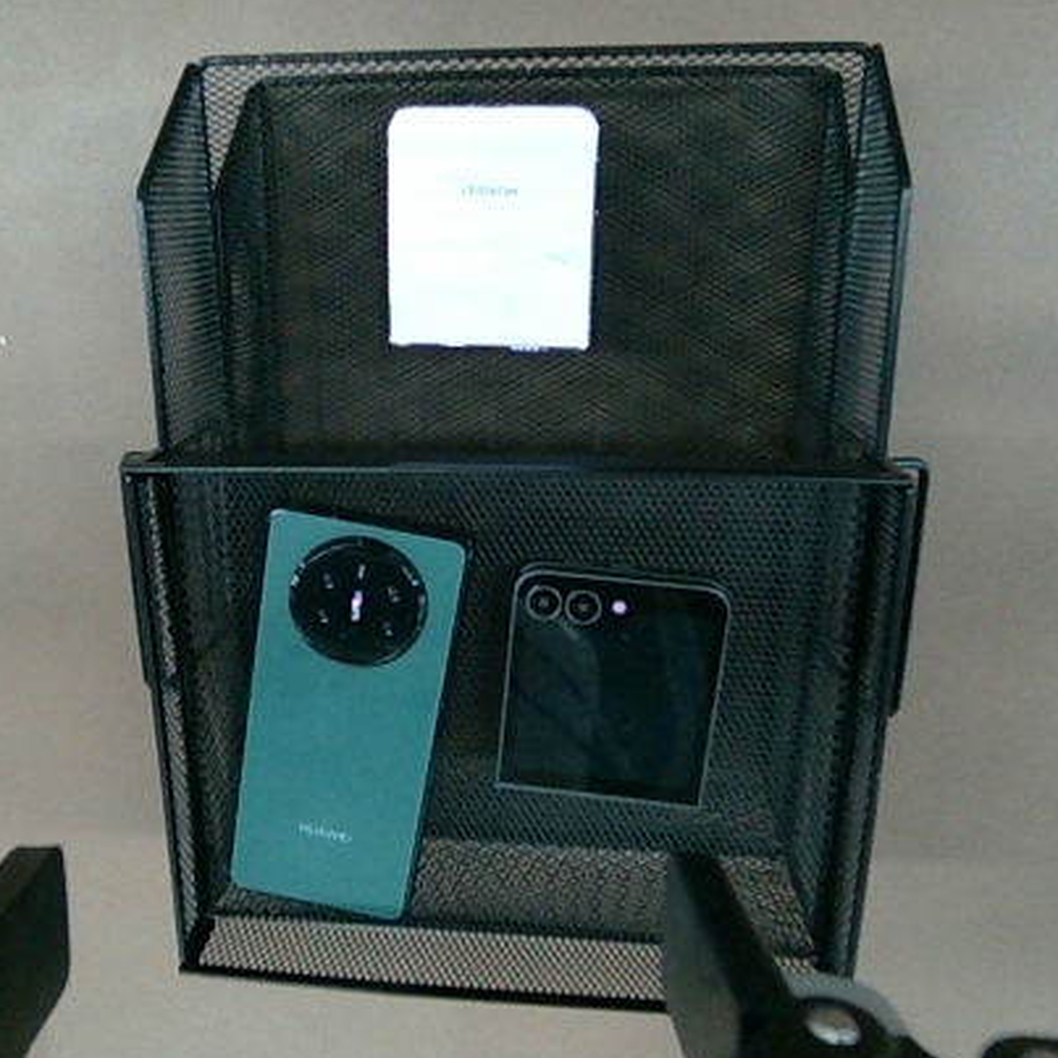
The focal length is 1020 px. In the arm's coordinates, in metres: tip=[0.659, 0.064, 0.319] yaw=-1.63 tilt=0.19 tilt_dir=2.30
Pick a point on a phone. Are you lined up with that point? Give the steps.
Phone: pixel (613, 662)
Going straight down, the gripper lands at: (477, 548)
Offset right in the image ≈ 0.046 m
Offset up in the image ≈ -0.038 m
Image right, in the arm's axes = (cos(yaw), sin(yaw)) = (cos(-1.63), sin(-1.63)) = (-0.059, -0.998)
Image up, in the arm's axes = (-sin(yaw), cos(yaw)) = (0.998, -0.059)
Move = offset right · image right + offset up · image up = 0.046 · (-0.059, -0.998) + (-0.038) · (0.998, -0.059) = (-0.041, -0.044) m
Goal = tip + move = (0.659, 0.064) + (-0.041, -0.044) = (0.618, 0.020) m
Length of the move = √((-0.041)² + (-0.044)²) = 0.060 m
Lined up (within 0.02 m)? 0.060 ≥ 0.02, so no
